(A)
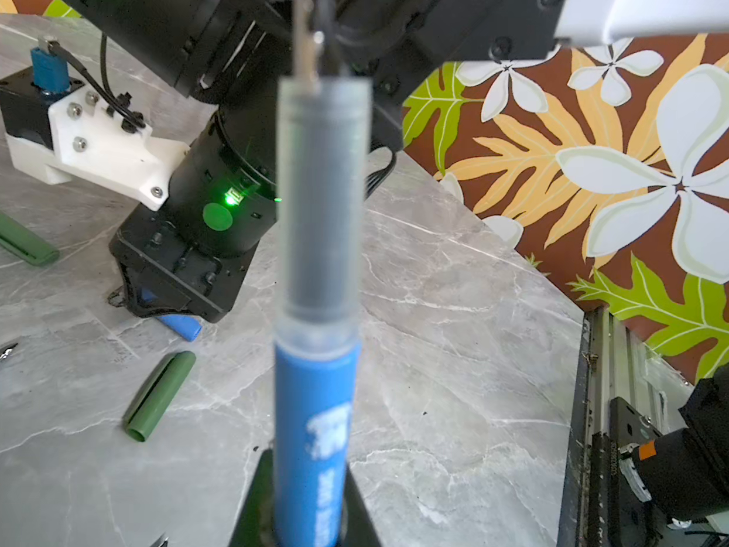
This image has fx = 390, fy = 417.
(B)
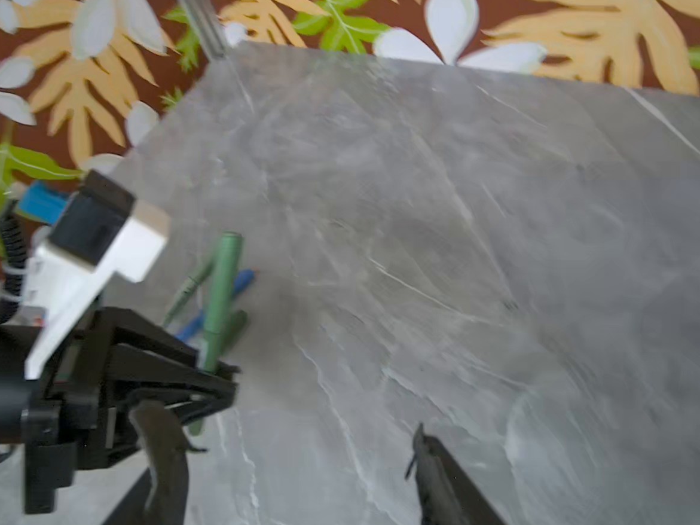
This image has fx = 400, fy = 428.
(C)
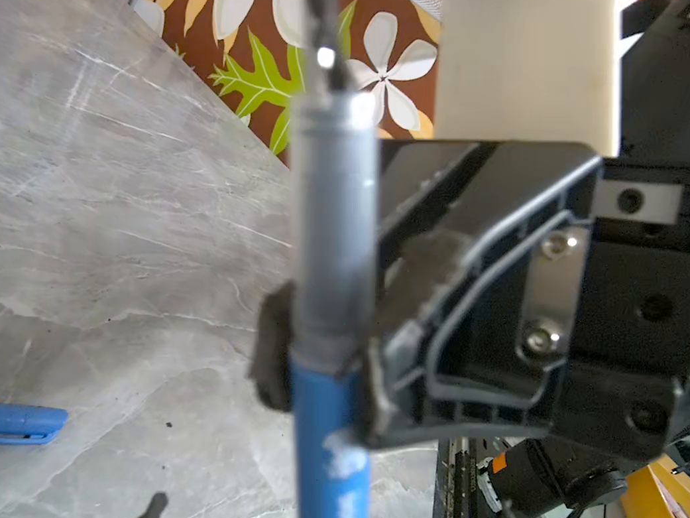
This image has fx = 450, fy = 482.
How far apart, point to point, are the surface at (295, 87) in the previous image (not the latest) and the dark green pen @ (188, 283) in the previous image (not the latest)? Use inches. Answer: 13 inches.
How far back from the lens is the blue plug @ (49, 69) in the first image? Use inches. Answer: 6 inches.
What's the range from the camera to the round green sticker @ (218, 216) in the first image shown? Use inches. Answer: 7 inches.
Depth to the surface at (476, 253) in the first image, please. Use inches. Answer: 23 inches.
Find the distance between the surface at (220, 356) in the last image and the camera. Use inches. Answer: 13 inches.
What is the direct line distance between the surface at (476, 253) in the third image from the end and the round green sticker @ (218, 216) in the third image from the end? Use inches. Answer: 18 inches.
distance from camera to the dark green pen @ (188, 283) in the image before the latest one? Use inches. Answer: 17 inches.
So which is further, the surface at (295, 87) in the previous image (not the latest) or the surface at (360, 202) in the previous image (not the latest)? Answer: The surface at (295, 87) in the previous image (not the latest).
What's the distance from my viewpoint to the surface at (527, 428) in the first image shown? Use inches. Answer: 17 inches.
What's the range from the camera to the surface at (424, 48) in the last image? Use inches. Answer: 25 inches.
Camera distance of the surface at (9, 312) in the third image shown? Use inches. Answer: 10 inches.
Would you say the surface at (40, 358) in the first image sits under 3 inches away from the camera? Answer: No.
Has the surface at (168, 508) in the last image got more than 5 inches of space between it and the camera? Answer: Yes.
